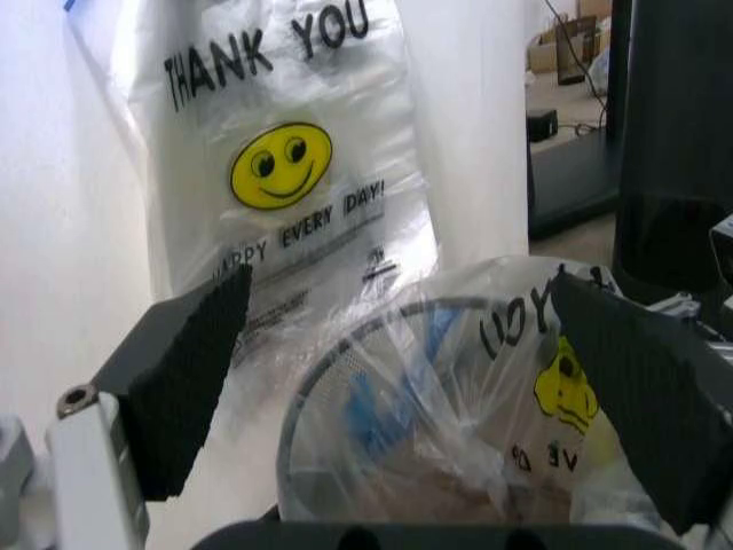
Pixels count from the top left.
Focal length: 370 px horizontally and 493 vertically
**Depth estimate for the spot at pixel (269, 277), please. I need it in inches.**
15.8 in or so.

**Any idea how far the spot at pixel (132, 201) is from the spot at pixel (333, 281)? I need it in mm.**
About 213 mm, straight-line.

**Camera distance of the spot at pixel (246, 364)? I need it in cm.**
Estimated at 41.1 cm.

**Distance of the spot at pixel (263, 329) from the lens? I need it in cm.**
It's about 41.6 cm away.

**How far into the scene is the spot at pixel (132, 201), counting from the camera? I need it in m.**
It's roughly 0.347 m from the lens.

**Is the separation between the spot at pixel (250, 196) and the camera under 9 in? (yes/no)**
No.

